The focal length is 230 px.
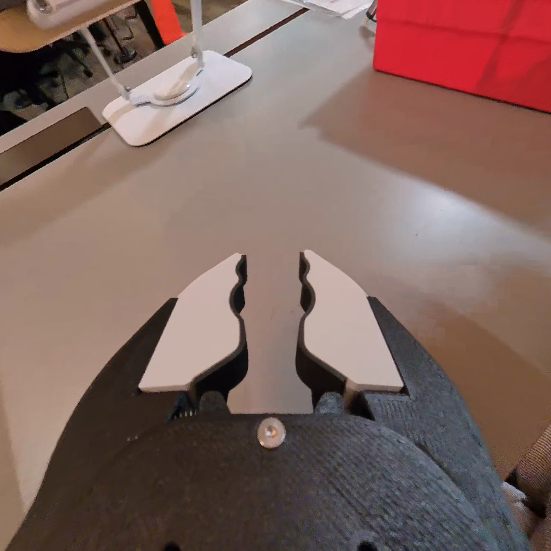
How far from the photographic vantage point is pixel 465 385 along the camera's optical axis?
0.151 m

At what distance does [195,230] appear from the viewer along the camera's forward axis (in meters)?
0.249

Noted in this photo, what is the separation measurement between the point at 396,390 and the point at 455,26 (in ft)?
1.186

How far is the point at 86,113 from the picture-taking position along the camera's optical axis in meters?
0.406

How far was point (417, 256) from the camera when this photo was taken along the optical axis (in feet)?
0.640

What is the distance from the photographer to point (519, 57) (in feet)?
0.724

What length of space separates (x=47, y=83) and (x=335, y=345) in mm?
3789

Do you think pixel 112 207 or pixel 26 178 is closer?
pixel 112 207

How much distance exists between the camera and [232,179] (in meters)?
0.274

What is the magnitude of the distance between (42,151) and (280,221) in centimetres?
43.2

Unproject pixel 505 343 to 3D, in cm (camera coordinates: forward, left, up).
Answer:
(15.8, -15.7, -4.6)

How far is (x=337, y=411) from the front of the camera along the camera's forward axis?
0.057 m

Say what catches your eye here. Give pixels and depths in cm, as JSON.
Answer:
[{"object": "bare grey table", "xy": [208, 214], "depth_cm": 25.5}]

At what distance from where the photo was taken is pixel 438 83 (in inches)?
10.96

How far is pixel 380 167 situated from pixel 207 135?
0.232m

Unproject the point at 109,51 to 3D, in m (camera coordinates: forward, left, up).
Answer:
(2.477, 1.779, 2.396)

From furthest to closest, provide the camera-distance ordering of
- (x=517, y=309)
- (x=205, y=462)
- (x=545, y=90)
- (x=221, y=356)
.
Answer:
(x=545, y=90)
(x=517, y=309)
(x=221, y=356)
(x=205, y=462)

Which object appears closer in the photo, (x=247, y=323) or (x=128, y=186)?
(x=247, y=323)
